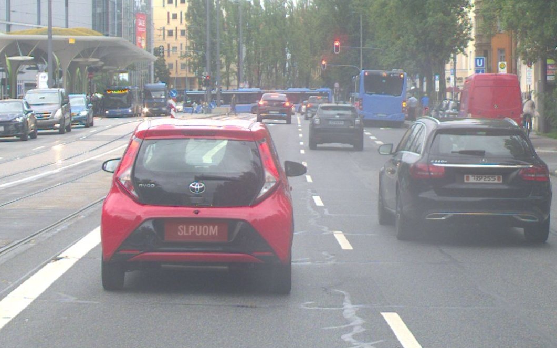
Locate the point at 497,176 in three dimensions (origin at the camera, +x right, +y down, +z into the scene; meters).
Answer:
(2.42, 0.02, 19.85)

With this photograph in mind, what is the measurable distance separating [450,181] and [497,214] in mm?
630

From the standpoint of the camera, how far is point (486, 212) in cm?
1986

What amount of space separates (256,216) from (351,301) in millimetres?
1185

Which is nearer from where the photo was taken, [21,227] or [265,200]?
[265,200]

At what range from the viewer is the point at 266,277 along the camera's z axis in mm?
14773

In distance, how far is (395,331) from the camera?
12.7m

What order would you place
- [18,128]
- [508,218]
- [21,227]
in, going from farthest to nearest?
1. [18,128]
2. [21,227]
3. [508,218]

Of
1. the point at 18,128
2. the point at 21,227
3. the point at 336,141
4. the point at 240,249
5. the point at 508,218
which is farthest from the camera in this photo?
the point at 18,128

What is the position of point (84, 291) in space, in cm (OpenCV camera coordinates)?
(-161, 97, 1498)

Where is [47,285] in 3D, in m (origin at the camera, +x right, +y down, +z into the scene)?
(-1.98, 0.95, 15.45)

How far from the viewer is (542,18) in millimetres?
62866

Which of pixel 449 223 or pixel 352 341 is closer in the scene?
pixel 352 341

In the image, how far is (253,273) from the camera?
14514mm

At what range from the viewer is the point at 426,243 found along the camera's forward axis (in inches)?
805

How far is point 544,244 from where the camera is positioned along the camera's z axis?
21088mm

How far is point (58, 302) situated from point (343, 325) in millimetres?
2419

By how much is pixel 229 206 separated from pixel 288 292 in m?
0.88

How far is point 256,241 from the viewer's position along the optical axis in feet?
47.0

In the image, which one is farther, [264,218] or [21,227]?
[21,227]

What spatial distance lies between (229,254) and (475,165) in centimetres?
656

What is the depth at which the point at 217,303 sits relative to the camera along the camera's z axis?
1454cm

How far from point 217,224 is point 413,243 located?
23.0ft
